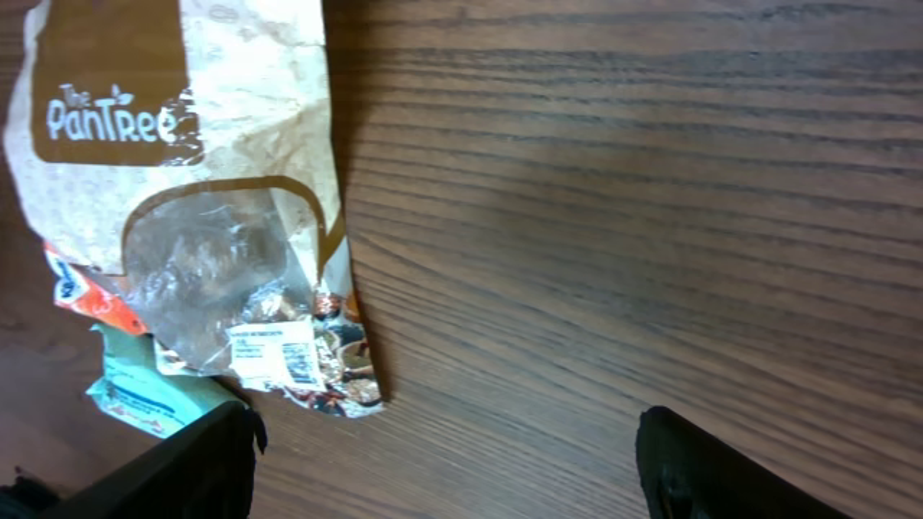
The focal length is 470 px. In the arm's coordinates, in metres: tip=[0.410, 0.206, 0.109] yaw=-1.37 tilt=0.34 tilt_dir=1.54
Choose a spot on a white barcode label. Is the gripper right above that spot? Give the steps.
White barcode label: pixel (274, 352)
Where the gripper would land: (548, 252)
Gap right in the image ≈ -0.129 m
Gap up in the image ≈ -0.062 m
Image right, in the arm's axes = (cos(yaw), sin(yaw)) = (cos(-1.37), sin(-1.37)) = (0.199, -0.980)
Image up, in the arm's axes = (-sin(yaw), cos(yaw)) = (0.980, 0.199)
Move = gap right * image right + gap up * image up = -0.129 * (0.199, -0.980) + (-0.062) * (0.980, 0.199) = (-0.086, 0.114) m
Goal = tip + move = (0.410, 0.206) + (-0.086, 0.114) = (0.324, 0.320) m
Distance to move = sqrt((-0.086)^2 + 0.114^2) = 0.143 m
Lined up (within 0.02 m)? 0.143 >= 0.02, so no
